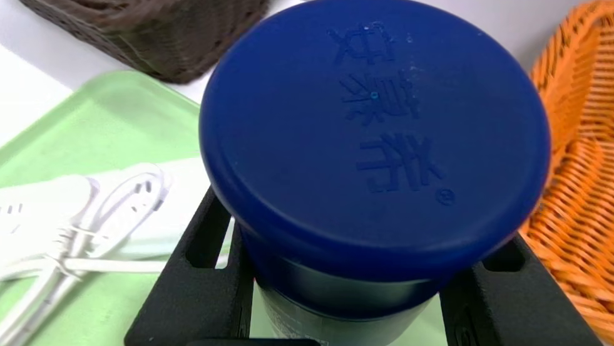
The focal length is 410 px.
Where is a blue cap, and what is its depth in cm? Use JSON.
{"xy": [376, 135], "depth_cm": 6.1}
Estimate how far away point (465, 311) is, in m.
0.08
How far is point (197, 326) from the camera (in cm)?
6.6
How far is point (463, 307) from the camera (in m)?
0.08
